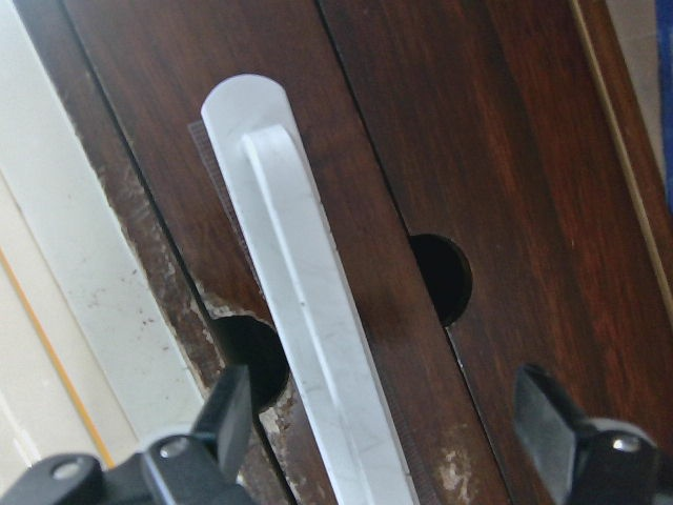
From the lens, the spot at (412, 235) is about 18.8 centimeters away.
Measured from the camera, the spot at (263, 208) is 16.1 centimeters away.
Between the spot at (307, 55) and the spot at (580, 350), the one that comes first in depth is the spot at (307, 55).
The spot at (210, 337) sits 17.4 centimeters from the camera.
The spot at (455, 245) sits 19.2 centimeters from the camera.
